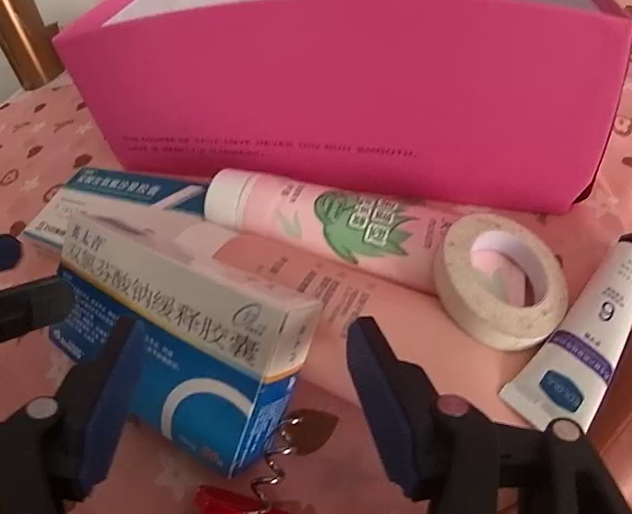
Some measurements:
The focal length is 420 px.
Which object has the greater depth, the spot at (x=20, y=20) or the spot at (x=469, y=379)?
the spot at (x=20, y=20)
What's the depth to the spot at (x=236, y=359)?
12 cm
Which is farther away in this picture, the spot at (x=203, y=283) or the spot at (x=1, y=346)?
the spot at (x=1, y=346)
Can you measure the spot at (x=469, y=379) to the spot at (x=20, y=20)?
57 cm
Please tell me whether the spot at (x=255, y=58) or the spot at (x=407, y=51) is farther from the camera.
the spot at (x=255, y=58)
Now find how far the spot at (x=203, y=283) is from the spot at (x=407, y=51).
11 cm
